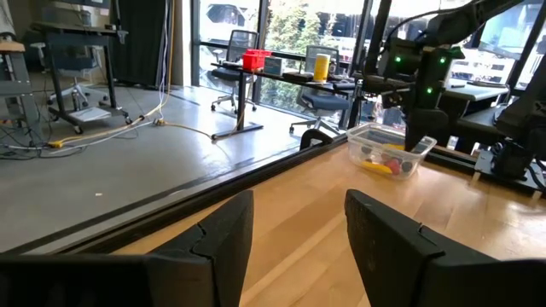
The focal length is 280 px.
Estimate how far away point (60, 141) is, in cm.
243.6
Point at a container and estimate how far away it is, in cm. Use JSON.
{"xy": [378, 154], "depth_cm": 58.4}
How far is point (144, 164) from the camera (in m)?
2.306
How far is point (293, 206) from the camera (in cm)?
44.4
